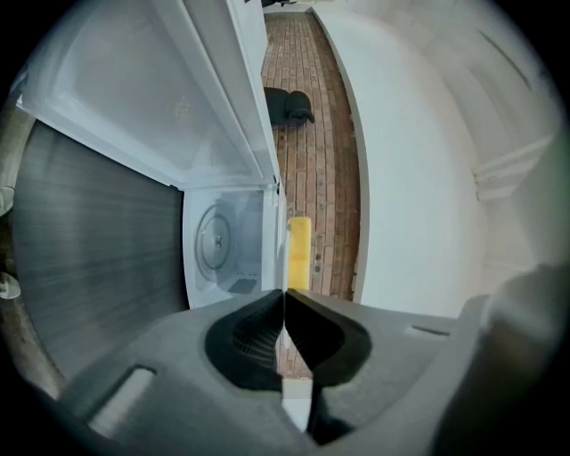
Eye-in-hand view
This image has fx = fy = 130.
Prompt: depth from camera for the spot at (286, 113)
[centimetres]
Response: The spot at (286, 113) is at a depth of 60.0cm.

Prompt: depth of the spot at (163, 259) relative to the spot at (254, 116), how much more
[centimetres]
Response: In this image, the spot at (163, 259) is behind the spot at (254, 116) by roughly 13.9cm.

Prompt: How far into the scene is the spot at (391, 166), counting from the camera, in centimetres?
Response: The range from the camera to the spot at (391, 166) is 59.5cm.

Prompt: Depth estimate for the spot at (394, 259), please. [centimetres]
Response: The spot at (394, 259) sits 60.2cm from the camera.

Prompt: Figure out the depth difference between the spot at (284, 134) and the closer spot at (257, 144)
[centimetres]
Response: How much farther the spot at (284, 134) is than the spot at (257, 144) from the camera: 61.4cm.

